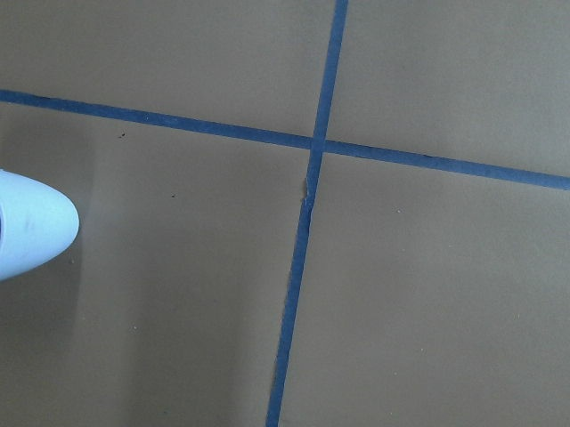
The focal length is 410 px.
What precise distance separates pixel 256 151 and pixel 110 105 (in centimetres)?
12.6

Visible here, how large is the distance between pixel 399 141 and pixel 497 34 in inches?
4.60

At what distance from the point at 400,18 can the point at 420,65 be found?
0.137 feet

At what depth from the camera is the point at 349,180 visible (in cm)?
33.3

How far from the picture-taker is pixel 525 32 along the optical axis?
330mm

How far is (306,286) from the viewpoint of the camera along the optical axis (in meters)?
0.334

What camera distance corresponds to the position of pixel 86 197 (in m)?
0.337

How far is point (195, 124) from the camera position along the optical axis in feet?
1.099

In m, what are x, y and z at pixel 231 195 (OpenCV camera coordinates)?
(-0.045, -0.014, 0.335)

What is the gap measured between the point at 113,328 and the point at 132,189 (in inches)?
4.56

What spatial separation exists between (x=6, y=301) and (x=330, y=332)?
268 mm

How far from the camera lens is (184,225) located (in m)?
0.336

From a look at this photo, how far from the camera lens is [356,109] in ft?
1.092

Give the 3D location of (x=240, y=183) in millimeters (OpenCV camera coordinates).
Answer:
(-37, -23, 335)

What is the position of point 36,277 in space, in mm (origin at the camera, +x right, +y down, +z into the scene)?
(-206, 54, 339)

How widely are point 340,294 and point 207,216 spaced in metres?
0.125

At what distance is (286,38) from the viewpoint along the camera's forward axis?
1.095 feet

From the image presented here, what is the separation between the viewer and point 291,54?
1.095 feet
